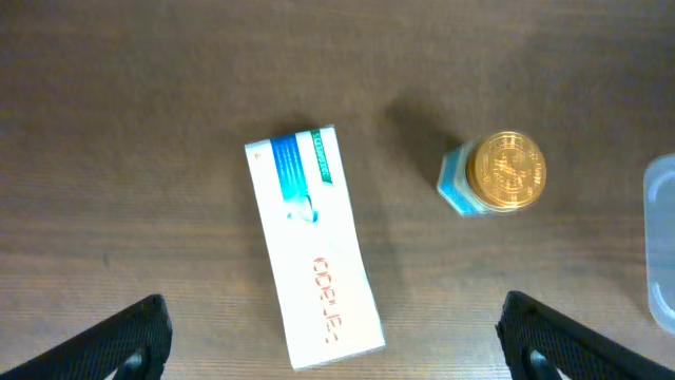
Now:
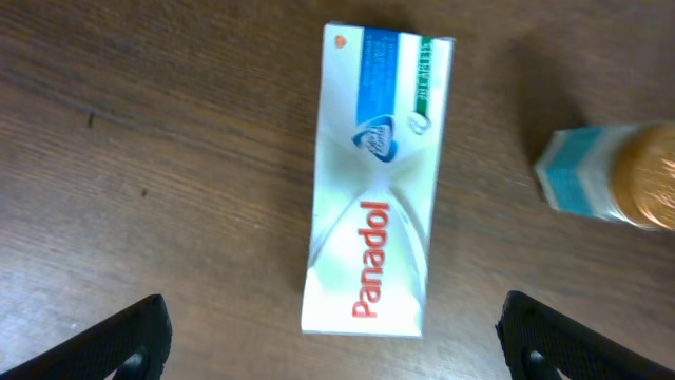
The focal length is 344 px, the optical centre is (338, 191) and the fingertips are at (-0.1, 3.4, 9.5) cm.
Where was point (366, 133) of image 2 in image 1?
[294, 207]
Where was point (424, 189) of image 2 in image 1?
[348, 233]
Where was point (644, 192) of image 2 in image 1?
[493, 186]
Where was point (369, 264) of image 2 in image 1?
[325, 299]
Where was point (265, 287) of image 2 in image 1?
[263, 345]
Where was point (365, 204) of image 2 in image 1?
[309, 257]
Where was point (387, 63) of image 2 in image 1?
[293, 156]
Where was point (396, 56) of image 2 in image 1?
[297, 149]
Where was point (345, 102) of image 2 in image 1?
[273, 192]
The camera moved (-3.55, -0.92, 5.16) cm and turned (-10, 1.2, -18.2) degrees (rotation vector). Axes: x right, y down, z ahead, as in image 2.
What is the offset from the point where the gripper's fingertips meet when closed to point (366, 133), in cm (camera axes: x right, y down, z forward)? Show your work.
Match in image 1: (294, 207)
Lens distortion: small
Corrected for the turn = (294, 207) rotated by (10, -1.2, 18.2) degrees = (293, 132)
Disparity in x = 293 - 366 = -73 px
Pixels from centre = 293 - 338 = -45 px
Depth = (focal length × move right - pixels from centre × move ahead) / disparity = (344 × (-3.55) - (-45) × 5.16) / (-73) = (-1221.2 - (-232.2)) / (-73) = -989 / (-73) = 13.5 cm
Right of the camera = (x - centre x) × depth / focal length = (366 - 338) × 13.5 / 344 = 1.1 cm
Down from the camera = (y - centre y) × depth / focal length = (133 - 191) × 13.5 / 344 = -2.3 cm
Offset = (right, down, depth) - fingertips = (1.1, -2.3, 13.5) - (-0.1, 3.4, 9.5) = (1.2, -5.7, 4.0) cm
If I closed now, would that point be between the fingertips? no
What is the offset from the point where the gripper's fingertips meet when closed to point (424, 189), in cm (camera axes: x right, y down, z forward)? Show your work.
Match in image 1: (348, 233)
Lens distortion: small
Corrected for the turn = (348, 233) rotated by (10, -1.2, 18.2) degrees = (337, 174)
Disparity in x = 337 - 424 = -87 px
Pixels from centre = 337 - 338 = -1 px
Depth = (focal length × move right - pixels from centre × move ahead) / disparity = (344 × (-3.55) - (-1) × 5.16) / (-87) = (-1221.2 - (-5.16)) / (-87) = -1216.04 / (-87) = 14.0 cm
Right of the camera = (x - centre x) × depth / focal length = (424 - 338) × 14.0 / 344 = 3.5 cm
Down from the camera = (y - centre y) × depth / focal length = (189 - 191) × 14.0 / 344 = -0.1 cm
Offset = (right, down, depth) - fingertips = (3.5, -0.1, 14.0) - (-0.1, 3.4, 9.5) = (3.6, -3.5, 4.5) cm
If I closed now, would that point be between the fingertips? no
